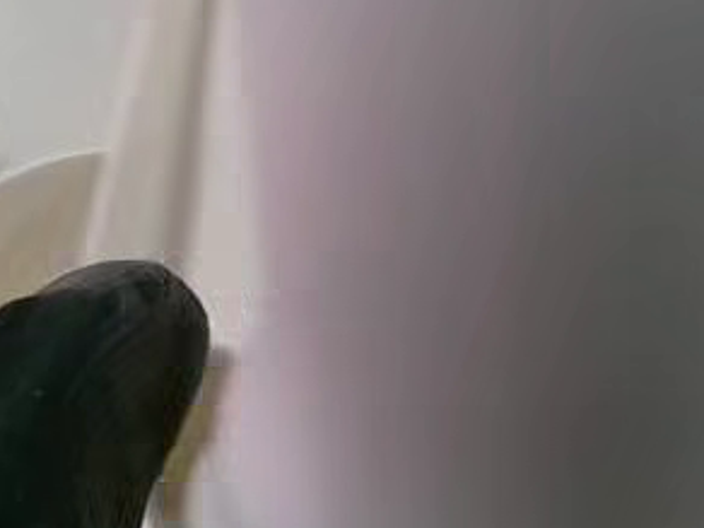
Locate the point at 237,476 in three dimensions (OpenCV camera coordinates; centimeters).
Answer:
(-0.9, 1.6, 7.7)

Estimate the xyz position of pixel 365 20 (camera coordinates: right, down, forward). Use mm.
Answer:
(1, -14, 55)

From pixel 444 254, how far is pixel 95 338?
3.1 centimetres

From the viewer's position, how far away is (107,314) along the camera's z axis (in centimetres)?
8.0

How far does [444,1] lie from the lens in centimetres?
5.3

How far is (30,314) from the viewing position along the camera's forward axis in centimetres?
7.8

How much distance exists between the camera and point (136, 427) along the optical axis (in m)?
0.08

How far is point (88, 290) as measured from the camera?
0.08 metres

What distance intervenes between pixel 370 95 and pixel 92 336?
0.03 metres

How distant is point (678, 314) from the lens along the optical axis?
6.0cm

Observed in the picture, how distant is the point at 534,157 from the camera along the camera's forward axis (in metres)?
0.06

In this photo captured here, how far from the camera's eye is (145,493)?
75 mm

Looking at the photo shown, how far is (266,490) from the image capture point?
0.237 feet

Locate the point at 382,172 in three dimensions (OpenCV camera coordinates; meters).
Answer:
(0.002, -0.006, 0.059)
